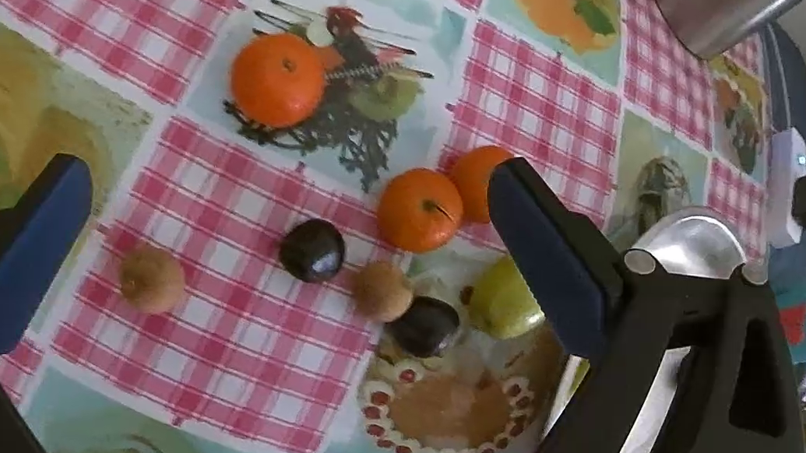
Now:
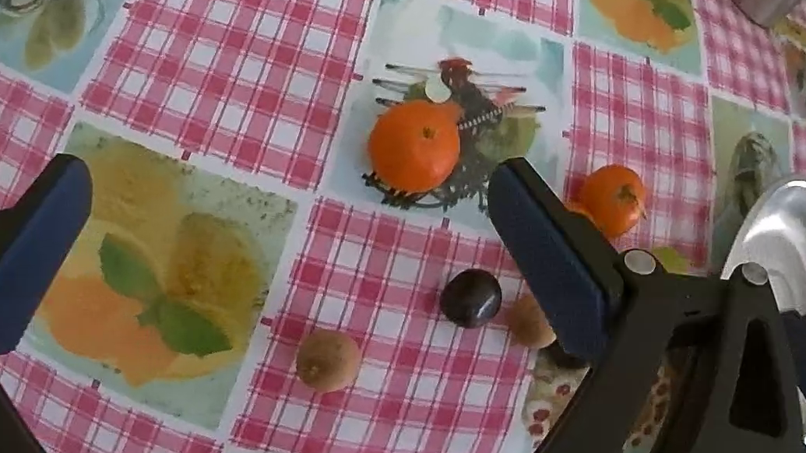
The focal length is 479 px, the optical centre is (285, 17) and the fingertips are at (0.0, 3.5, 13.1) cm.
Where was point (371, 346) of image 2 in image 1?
[202, 277]
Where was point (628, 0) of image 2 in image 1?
out of view
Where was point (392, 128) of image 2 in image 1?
[254, 56]
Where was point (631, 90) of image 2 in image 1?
[534, 81]
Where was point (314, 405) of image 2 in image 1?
[136, 327]
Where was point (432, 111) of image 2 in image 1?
[300, 47]
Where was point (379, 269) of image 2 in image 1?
[223, 199]
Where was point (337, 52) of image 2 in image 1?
out of view
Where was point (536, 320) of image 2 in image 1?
[381, 289]
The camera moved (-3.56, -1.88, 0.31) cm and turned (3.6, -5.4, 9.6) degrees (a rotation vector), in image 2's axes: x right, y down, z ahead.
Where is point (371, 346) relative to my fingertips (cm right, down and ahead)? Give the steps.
In image 1: (202, 277)
Lens distortion: too large to triangulate
Depth ~ 16.8 cm
Right of the camera ~ 3.7 cm
Down from the camera ~ 14.1 cm
From the fingertips = (right, down, depth) - fingertips = (3.7, 14.1, 16.8) - (0.0, 3.5, 13.1) = (3.7, 10.6, 3.7) cm
Between the fingers? no
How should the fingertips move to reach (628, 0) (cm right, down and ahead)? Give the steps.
In image 1: out of view, so can't triangulate
Depth ~ 26.2 cm
Right of the camera ~ 23.0 cm
Down from the camera ~ -1.2 cm
From the fingertips = (right, down, depth) - fingertips = (23.0, -1.2, 26.2) - (0.0, 3.5, 13.1) = (23.0, -4.7, 13.1) cm
Between the fingers? no
